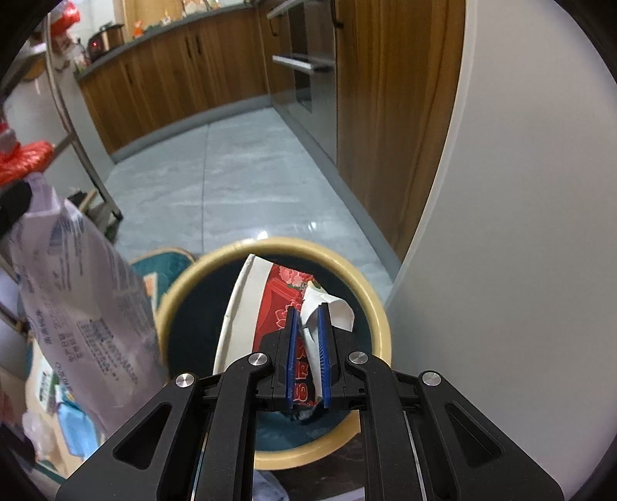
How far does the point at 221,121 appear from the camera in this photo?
128.3 cm

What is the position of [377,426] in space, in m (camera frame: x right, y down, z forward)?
(0.018, 0.044, 0.048)

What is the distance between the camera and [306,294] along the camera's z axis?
0.474 feet

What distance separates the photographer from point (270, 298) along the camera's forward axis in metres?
0.146

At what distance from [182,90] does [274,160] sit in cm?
90.6

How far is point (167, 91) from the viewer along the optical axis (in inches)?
39.59

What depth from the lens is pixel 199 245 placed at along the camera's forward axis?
0.655 meters

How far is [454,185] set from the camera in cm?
13.5

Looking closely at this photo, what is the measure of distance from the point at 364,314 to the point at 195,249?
22.33 inches

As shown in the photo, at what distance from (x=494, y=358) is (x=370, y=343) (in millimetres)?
128

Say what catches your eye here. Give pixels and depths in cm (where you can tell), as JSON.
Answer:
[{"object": "crushed paper cup", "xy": [270, 308], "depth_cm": 14.3}, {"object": "trash bin", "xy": [370, 305], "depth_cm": 23.2}, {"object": "pack", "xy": [77, 293]}]

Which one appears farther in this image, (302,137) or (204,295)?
(302,137)

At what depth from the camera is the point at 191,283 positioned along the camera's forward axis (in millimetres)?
264

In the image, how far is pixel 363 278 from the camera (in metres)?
0.249

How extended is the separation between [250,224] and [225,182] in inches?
11.07

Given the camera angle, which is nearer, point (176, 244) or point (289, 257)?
point (289, 257)

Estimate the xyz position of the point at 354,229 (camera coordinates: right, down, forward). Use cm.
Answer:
(12.6, -7.2, 65.2)

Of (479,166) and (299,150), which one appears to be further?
(299,150)
